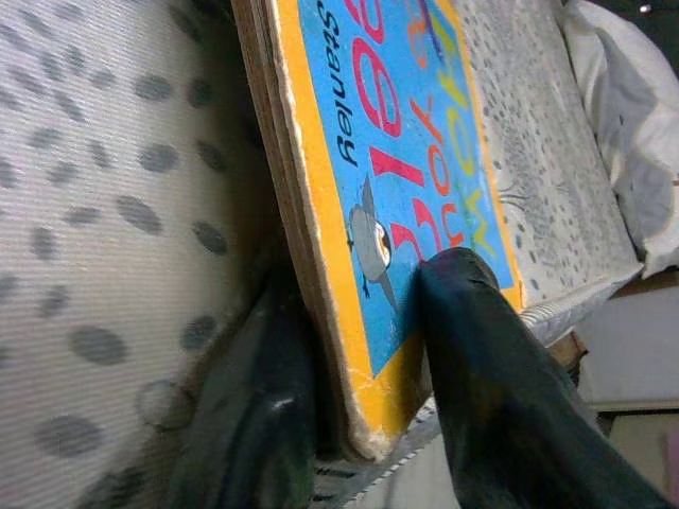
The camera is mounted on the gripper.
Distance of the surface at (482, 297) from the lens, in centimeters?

7.5

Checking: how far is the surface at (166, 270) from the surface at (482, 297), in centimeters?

5.7

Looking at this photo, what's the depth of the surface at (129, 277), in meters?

0.074

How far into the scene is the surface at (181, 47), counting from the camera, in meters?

0.095

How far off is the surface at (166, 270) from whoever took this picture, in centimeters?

7.9

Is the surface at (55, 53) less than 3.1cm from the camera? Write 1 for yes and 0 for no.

0

